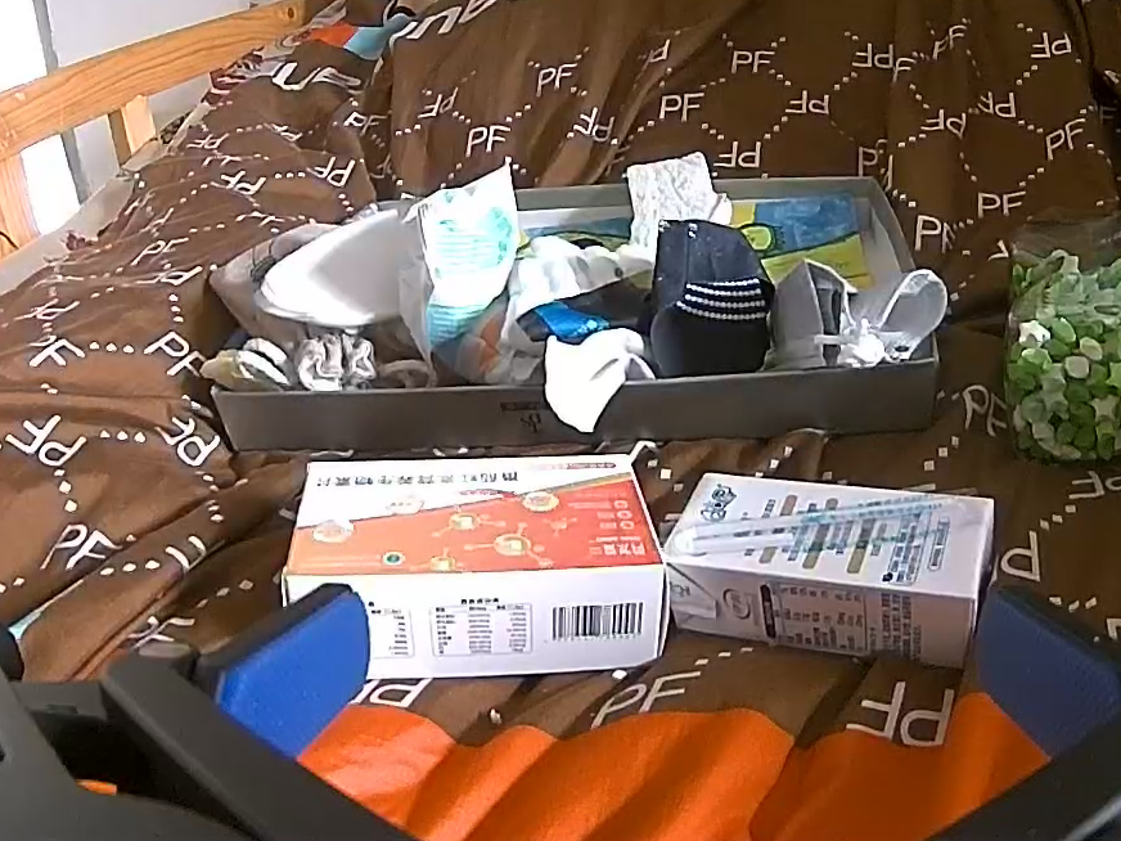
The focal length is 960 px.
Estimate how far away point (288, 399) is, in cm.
43.3
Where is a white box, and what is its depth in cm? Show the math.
Location: (494, 562)
Edges: (284, 571), (659, 563)
Size in the image = √((659 - 284)² + (571 - 563)²) = 375 px
Physical size ≈ 12.5 cm
Distance = focal length · physical size / size in the image = 960 · 12.5 / 375 = 32.0 cm
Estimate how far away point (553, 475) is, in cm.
35.8
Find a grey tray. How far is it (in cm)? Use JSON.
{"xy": [894, 394], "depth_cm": 40.9}
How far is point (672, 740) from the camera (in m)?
0.284
